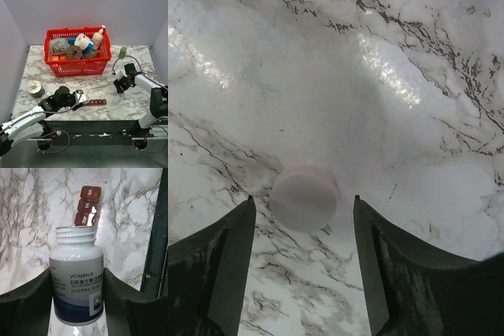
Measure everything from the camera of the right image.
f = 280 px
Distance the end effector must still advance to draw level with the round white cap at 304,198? 1.0 centimeters.
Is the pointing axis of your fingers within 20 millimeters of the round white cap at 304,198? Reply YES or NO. YES.
